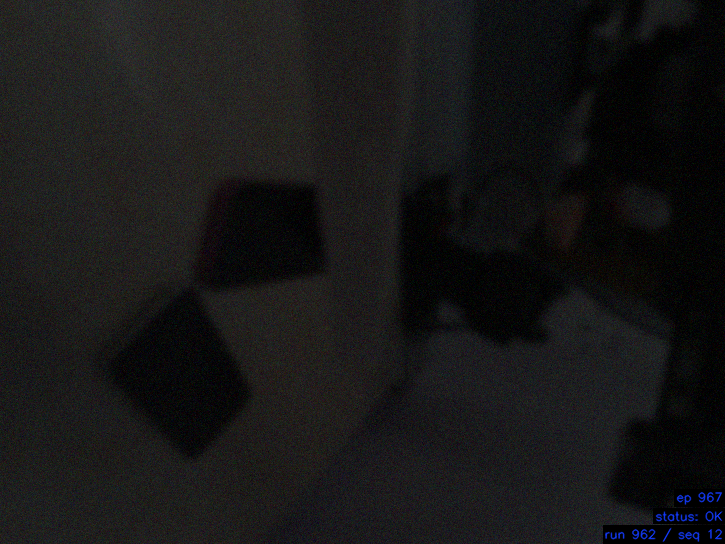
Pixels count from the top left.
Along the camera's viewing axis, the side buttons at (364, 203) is 8.3 cm out.
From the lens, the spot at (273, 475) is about 54.1 cm away.
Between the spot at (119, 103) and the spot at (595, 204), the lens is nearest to the spot at (119, 103).
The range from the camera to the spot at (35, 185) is 23.3 cm.
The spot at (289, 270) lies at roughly 41.2 cm from the camera.
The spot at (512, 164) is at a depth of 73.1 cm.
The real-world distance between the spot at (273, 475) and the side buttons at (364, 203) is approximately 51.1 cm.
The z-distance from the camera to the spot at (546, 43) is 68.1 cm.
